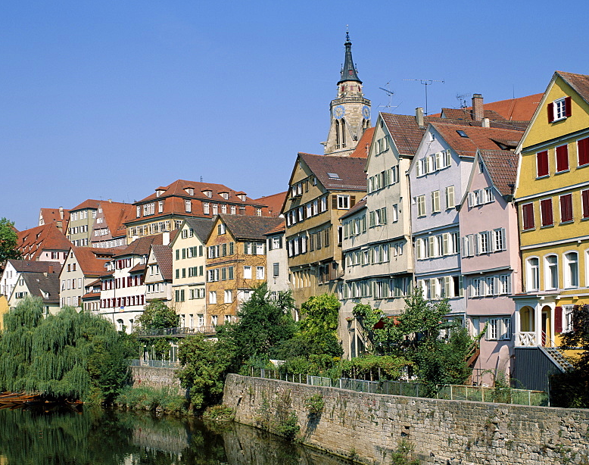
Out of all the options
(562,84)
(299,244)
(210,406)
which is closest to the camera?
(562,84)

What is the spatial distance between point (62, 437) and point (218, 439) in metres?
9.82

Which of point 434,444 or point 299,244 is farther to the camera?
point 299,244

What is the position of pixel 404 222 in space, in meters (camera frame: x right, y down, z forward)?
(5.96, -0.55, 44.69)

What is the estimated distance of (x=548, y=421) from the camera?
939 inches

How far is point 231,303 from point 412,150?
26.5 metres

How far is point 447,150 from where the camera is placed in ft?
136

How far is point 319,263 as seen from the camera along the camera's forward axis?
5554 centimetres

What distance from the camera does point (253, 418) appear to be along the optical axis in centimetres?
4310

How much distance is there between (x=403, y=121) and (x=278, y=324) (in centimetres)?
1406

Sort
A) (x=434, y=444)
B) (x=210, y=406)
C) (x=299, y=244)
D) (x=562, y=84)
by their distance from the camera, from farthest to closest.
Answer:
(x=299, y=244) > (x=210, y=406) > (x=562, y=84) > (x=434, y=444)

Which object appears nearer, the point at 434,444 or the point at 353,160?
the point at 434,444

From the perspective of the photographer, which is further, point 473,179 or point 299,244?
point 299,244

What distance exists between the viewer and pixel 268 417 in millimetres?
41053

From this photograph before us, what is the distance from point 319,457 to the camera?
34.1 meters

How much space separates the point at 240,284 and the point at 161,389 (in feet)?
48.1

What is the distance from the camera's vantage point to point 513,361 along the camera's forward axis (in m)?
34.8

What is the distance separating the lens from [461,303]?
3985 cm

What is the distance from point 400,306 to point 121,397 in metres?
22.7

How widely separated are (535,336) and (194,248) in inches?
1729

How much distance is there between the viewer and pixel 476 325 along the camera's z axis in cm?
3880

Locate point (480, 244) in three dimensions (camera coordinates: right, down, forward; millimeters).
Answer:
(8570, 542, 38173)

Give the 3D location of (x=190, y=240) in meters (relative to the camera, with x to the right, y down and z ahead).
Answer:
(-9.39, 0.72, 74.15)
